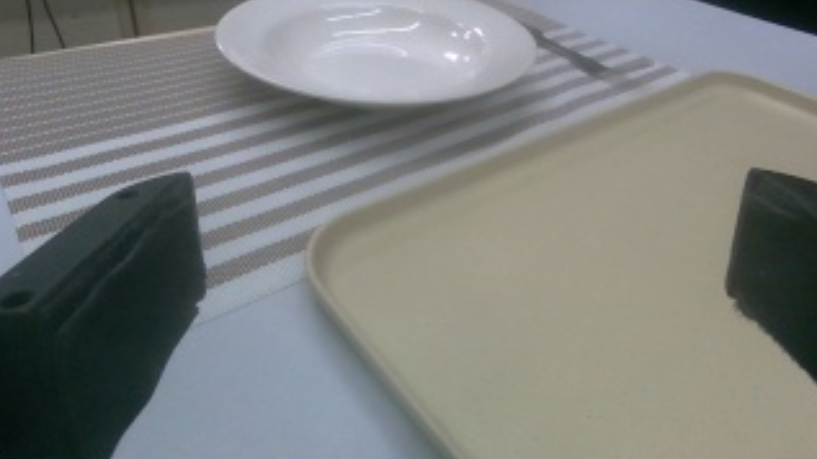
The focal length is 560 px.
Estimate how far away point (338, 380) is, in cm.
19.4
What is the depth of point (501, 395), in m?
0.19
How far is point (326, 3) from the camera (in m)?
0.44
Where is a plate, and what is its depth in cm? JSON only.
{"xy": [374, 42], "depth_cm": 43.3}
